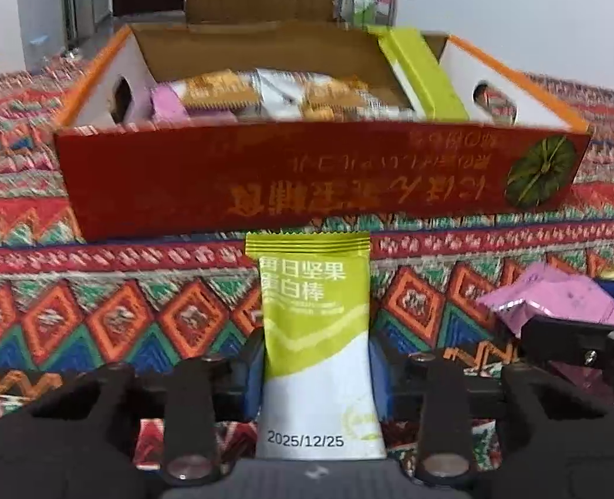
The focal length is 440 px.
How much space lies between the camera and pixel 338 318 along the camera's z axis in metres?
0.141

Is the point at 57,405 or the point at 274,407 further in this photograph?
the point at 274,407

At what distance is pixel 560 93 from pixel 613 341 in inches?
21.86

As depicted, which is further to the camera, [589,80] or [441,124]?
[589,80]

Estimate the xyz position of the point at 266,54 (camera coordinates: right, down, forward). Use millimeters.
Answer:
(-39, -184, 387)

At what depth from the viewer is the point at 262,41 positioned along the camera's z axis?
0.379m

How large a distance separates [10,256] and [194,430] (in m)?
0.209

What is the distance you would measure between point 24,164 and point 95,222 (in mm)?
132

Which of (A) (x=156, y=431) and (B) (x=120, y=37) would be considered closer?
(A) (x=156, y=431)

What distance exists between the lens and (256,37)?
37.5 centimetres

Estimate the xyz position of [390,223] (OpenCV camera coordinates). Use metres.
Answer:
(0.050, -0.016, 0.262)

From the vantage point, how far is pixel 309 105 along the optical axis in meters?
0.313

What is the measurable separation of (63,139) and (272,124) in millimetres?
102

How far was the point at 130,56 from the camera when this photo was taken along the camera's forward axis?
1.070 feet

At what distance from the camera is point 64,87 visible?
1.323 feet

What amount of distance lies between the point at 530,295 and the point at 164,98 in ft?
1.002

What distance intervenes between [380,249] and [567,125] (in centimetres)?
16.9

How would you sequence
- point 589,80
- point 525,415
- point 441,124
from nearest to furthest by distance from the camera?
point 525,415
point 441,124
point 589,80

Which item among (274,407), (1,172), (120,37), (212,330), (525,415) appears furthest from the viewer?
(120,37)

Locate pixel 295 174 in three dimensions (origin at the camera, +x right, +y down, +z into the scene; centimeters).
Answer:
(-0.6, -3.9, 22.4)

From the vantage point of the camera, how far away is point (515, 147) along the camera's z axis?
23.8 cm

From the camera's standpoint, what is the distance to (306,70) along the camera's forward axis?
0.401m

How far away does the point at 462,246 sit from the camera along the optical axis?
0.251 metres
